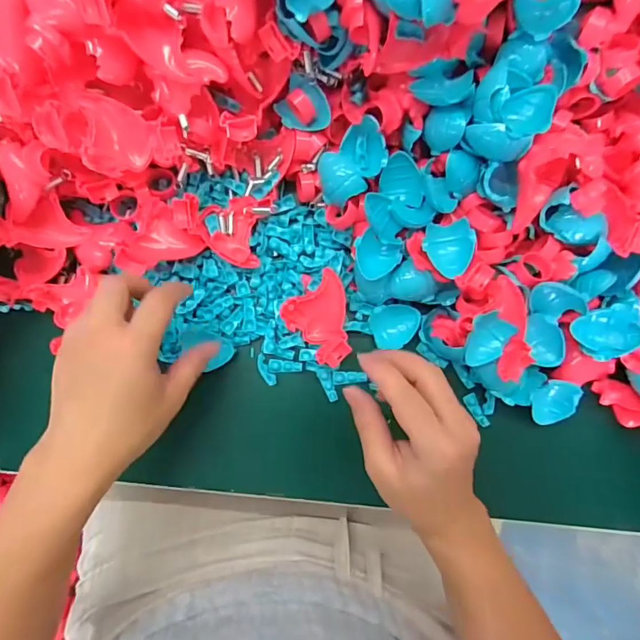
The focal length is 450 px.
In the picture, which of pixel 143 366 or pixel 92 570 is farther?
pixel 92 570

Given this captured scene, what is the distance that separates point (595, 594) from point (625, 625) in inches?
4.51

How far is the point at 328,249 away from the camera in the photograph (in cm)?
38.8

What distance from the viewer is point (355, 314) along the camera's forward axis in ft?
1.305

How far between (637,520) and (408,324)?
0.254 metres

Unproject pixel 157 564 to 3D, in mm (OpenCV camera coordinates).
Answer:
(-145, 218, 399)

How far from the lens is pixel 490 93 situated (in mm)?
301

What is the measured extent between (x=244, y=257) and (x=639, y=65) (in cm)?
33.5

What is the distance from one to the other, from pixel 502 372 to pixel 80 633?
0.431 meters

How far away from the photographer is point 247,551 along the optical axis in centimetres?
40.8

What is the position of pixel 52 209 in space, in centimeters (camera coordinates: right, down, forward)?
(-21.4, -8.8, 35.8)

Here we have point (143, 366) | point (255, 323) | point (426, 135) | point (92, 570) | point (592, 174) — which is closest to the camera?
point (143, 366)

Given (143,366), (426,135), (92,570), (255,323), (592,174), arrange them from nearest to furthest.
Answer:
(143,366) → (592,174) → (426,135) → (255,323) → (92,570)

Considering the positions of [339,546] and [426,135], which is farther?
[339,546]

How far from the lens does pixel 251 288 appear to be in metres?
0.392

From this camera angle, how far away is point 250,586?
1.175 ft

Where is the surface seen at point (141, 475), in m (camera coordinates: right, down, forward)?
(-0.163, 0.142, 0.409)

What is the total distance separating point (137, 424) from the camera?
27.8 centimetres

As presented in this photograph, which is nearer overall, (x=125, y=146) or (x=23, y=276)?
(x=125, y=146)

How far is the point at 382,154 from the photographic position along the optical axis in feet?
1.179

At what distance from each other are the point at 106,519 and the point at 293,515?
0.188 meters

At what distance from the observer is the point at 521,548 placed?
0.986 meters

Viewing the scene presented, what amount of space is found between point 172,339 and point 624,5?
41.6 cm
